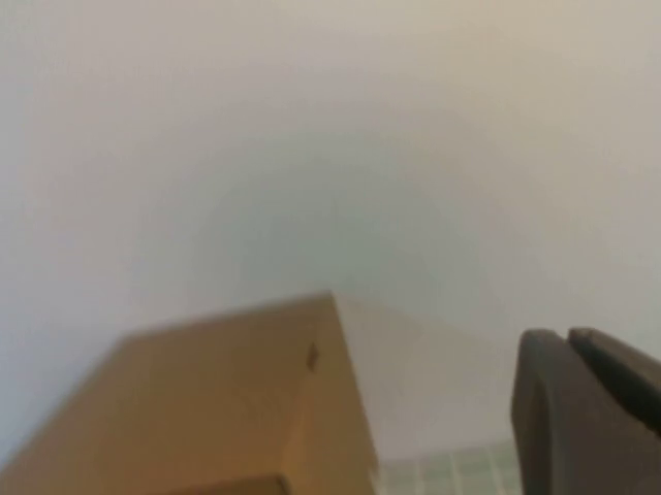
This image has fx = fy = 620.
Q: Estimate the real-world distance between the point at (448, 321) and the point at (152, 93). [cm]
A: 42 cm
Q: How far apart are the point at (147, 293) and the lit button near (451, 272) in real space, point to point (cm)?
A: I can't answer that: there isn't a lit button in the photo.
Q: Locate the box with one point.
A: (228, 403)
